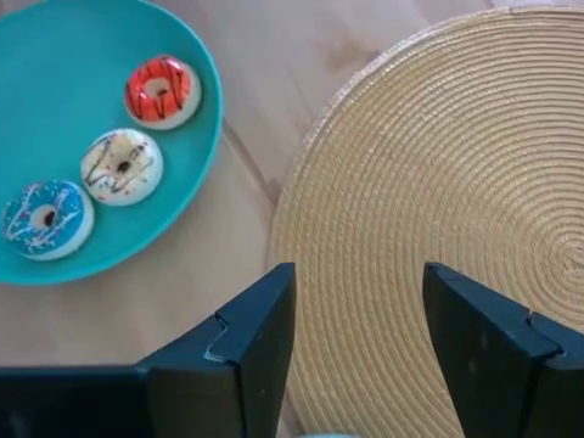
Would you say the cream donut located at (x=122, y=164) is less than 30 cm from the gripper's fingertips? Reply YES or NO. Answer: YES.
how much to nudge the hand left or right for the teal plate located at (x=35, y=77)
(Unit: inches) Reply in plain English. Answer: To line the gripper up with the teal plate located at (x=35, y=77), it needs to move 8.5 in left.
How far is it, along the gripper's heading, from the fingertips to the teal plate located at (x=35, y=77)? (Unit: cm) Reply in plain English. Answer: The teal plate located at (x=35, y=77) lies ahead of the gripper tips, along the gripper axis, by 19.4 cm.
